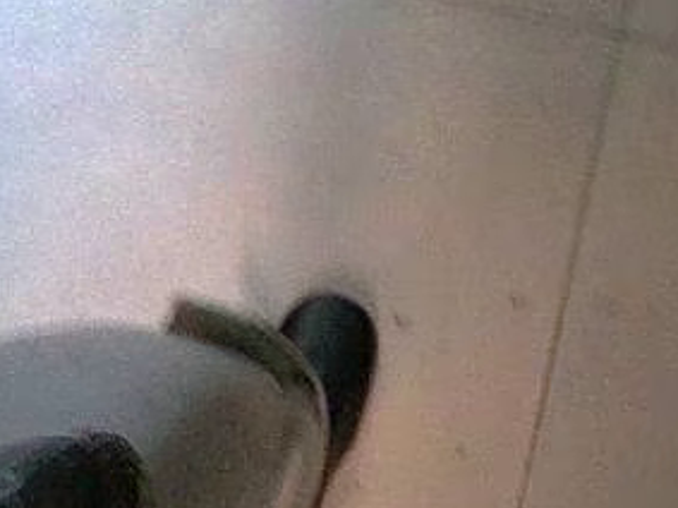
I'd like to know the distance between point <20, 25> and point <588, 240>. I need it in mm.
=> 383 millimeters
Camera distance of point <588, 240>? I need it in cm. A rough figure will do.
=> 61 centimeters
